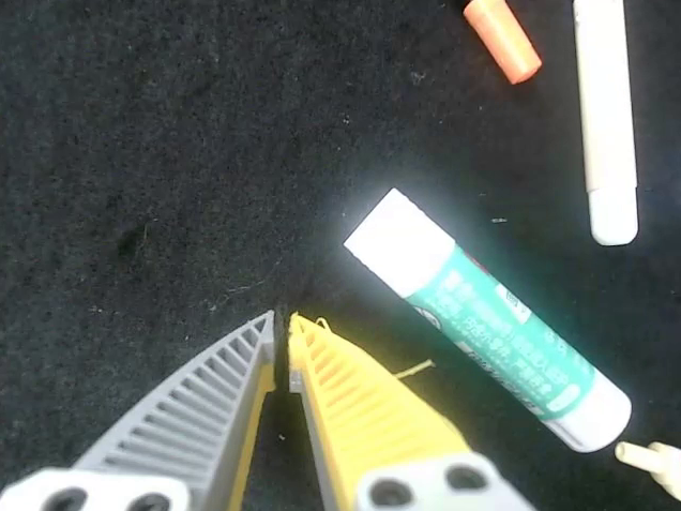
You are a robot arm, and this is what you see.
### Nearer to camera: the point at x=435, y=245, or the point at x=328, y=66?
the point at x=435, y=245

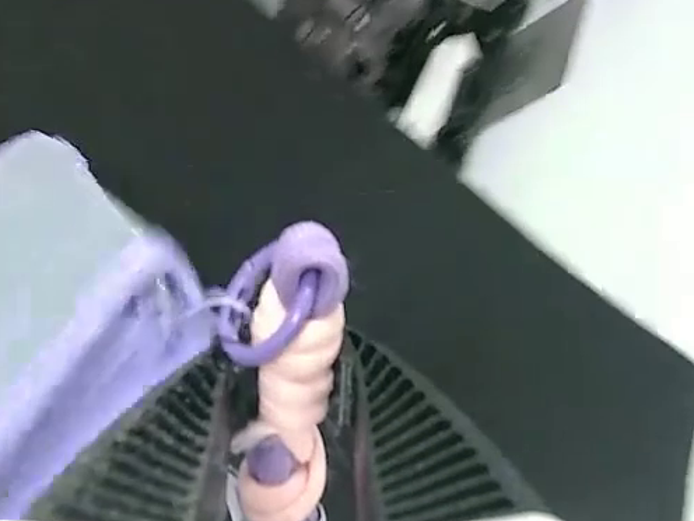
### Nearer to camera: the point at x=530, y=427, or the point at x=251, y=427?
the point at x=251, y=427

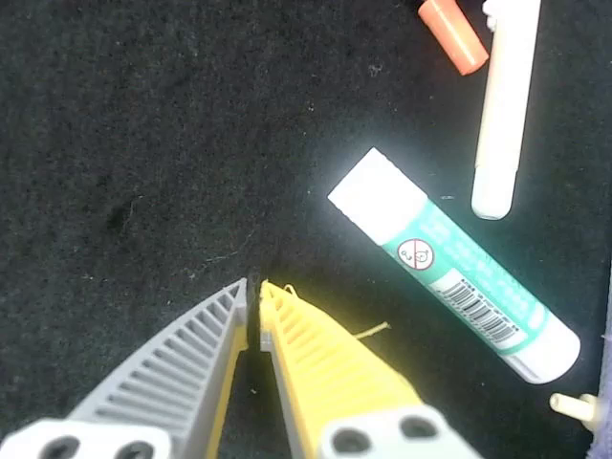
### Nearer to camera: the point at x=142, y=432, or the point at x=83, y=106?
the point at x=142, y=432

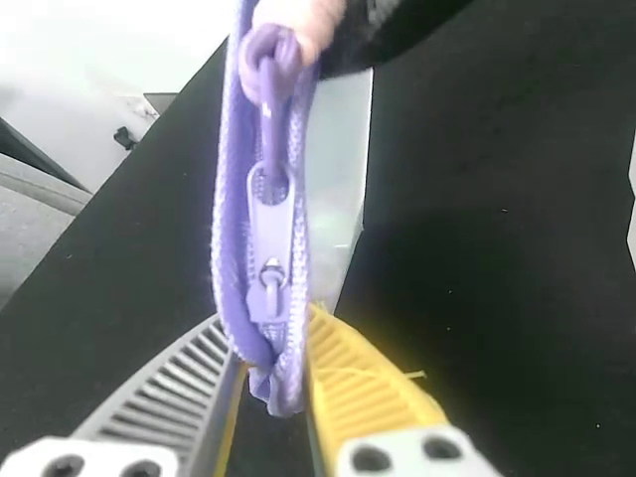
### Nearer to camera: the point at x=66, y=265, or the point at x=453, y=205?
the point at x=453, y=205

